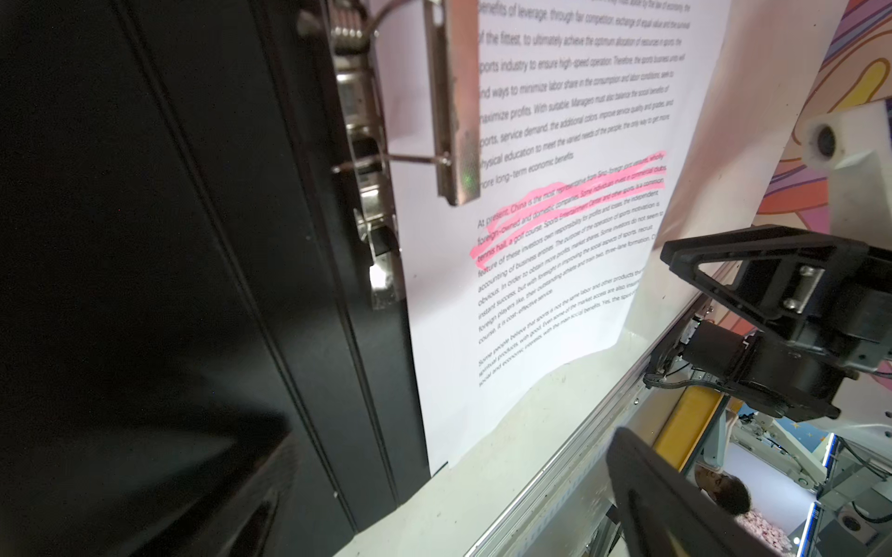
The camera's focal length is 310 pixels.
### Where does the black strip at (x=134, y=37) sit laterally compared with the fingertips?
Left 0.050 m.

